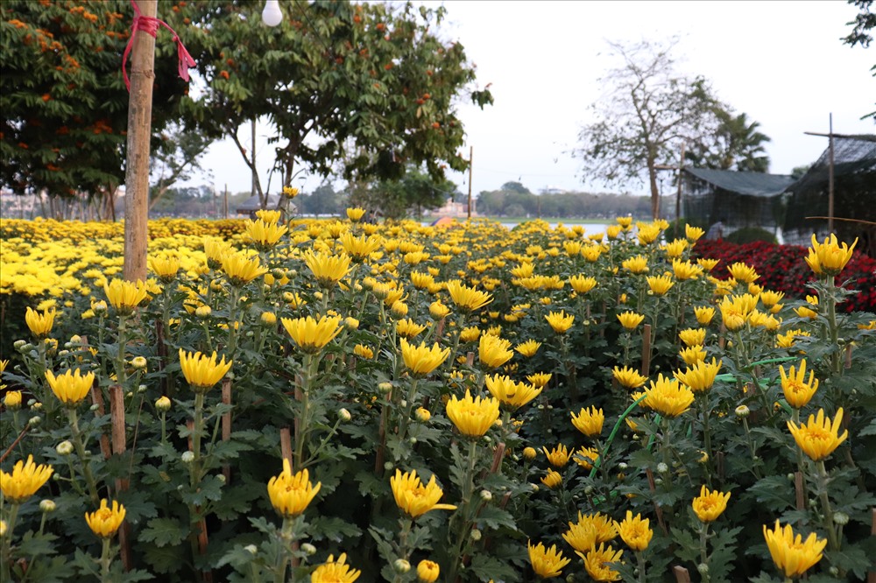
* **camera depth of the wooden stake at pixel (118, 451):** 91.2 cm
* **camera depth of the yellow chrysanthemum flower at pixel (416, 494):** 81.4 cm
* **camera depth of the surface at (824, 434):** 81.5 cm
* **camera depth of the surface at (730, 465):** 105.5 cm
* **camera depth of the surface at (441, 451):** 106.1 cm
